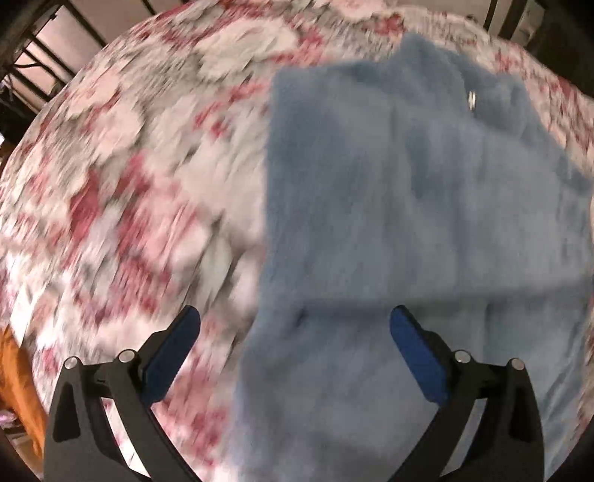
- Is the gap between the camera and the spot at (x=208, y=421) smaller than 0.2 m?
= yes
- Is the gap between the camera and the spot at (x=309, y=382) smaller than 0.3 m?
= yes
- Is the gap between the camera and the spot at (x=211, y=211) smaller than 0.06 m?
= no
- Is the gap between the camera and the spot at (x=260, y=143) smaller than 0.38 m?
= yes
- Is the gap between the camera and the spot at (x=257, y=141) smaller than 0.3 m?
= yes
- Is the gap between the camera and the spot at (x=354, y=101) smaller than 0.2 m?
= yes
